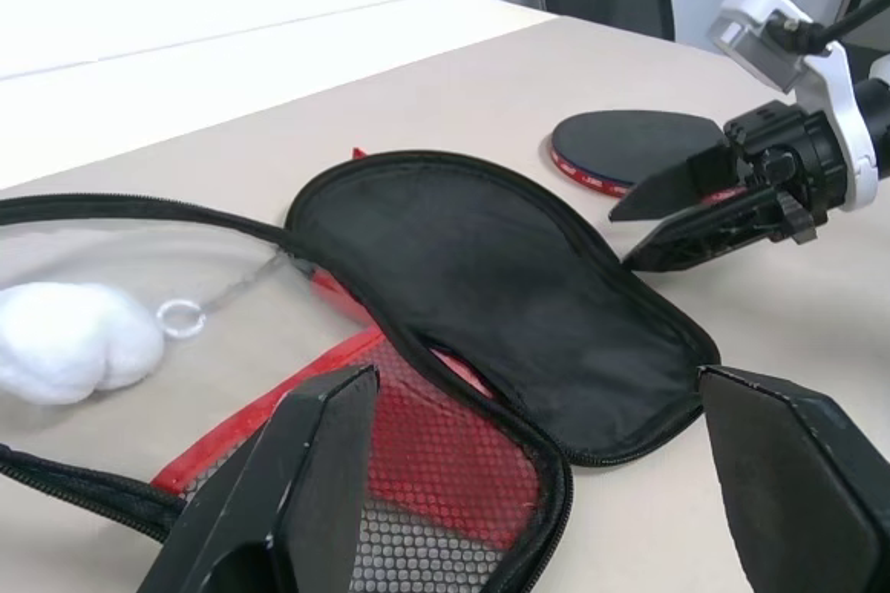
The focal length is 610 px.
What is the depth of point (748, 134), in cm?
29.0
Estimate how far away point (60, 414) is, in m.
0.238
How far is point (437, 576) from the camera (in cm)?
19.1
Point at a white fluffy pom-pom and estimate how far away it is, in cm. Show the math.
Location: (72, 339)
Endpoints: (81, 285), (81, 399)
Span in pixels = 399 − 285 = 114 px
Actual span ≈ 4.5 cm
Distance = focal length × actual span / span in pixels = 610 × 4.5 / 114 = 24.1 cm
